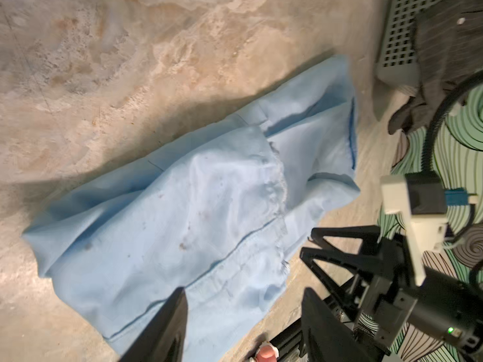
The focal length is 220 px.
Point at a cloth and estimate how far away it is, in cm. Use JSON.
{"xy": [199, 218], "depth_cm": 19.9}
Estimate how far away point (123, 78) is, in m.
0.16
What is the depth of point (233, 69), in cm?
22.3
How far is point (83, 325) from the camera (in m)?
0.18
